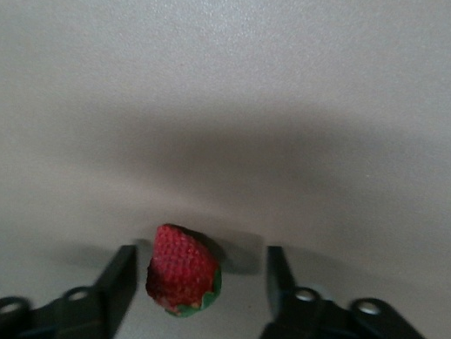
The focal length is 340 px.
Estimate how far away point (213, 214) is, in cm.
15.5
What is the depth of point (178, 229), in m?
0.151
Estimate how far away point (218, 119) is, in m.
0.146
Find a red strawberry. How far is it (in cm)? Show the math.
Position in the image: (185, 278)
Edges: (149, 264), (221, 281)
Span in pixels = √((221 - 149)² + (281 - 264)²) = 74 px
Physical span ≈ 3.2 cm
Depth = focal length · physical span / span in pixels = 340 · 3.2 / 74 = 14.7 cm
